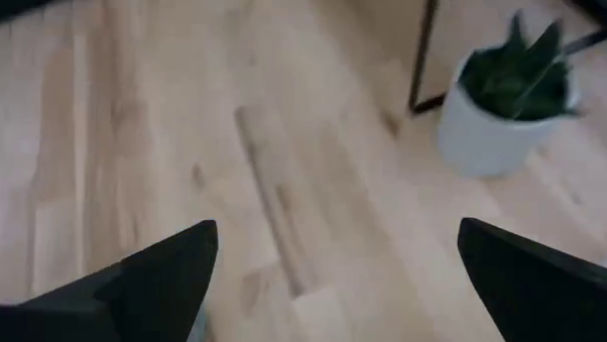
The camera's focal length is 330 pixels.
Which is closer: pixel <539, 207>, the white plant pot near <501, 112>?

the white plant pot near <501, 112>

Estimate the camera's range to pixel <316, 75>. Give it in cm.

about 34.6 centimeters

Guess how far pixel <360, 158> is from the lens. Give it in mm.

about 294 millimeters

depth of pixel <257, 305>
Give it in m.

about 0.254 meters

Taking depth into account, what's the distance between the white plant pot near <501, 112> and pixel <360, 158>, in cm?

about 12.0 centimeters

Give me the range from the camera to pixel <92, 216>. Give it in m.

about 0.316 meters

